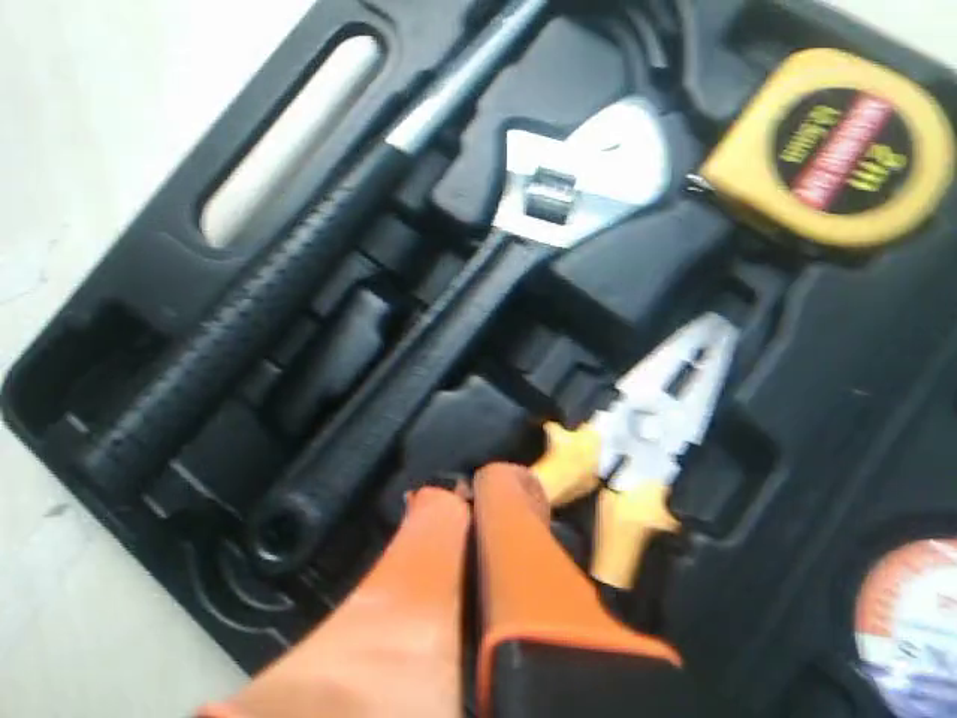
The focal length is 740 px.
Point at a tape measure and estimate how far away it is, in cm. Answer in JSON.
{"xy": [832, 141], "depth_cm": 22.1}
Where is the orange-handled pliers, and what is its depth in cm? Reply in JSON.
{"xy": [643, 433], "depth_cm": 21.8}
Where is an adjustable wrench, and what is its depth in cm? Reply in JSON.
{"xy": [449, 338], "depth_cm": 22.8}
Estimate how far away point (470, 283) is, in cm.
23.3
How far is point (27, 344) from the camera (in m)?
0.273
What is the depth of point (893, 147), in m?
0.216
